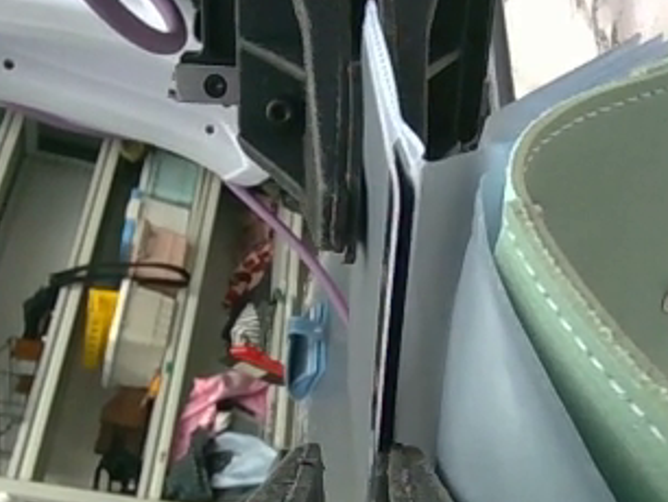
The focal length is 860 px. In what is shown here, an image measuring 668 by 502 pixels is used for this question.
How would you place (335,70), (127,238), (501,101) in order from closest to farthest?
(335,70)
(501,101)
(127,238)

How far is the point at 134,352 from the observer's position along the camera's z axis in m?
2.494

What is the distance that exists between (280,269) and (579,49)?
248.1 cm

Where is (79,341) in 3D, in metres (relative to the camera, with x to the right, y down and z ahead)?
(-0.726, 0.264, 2.488)

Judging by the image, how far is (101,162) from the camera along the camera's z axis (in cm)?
293.9

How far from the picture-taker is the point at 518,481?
0.111 metres

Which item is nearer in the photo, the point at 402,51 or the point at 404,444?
the point at 404,444

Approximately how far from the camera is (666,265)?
0.156 meters

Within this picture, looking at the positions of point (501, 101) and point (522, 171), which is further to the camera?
point (501, 101)

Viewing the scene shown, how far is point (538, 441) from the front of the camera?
108 mm

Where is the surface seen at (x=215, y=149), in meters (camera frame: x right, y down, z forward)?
(-0.069, -0.058, 0.520)

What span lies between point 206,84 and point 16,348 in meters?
2.385

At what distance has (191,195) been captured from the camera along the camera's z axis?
2.981 meters

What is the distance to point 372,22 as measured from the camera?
0.496ft

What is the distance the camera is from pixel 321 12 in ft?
0.532

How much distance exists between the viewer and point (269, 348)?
2632mm

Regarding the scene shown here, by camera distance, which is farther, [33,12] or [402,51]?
[33,12]

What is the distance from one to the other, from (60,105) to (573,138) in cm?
40.9

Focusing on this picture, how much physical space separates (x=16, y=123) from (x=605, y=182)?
302.9cm

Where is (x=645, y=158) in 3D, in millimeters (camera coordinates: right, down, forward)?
(51, -15, 138)

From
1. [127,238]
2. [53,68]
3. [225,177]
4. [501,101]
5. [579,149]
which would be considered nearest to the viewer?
[579,149]

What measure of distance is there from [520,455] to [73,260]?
2.625m

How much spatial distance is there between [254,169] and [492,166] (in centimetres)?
41.3
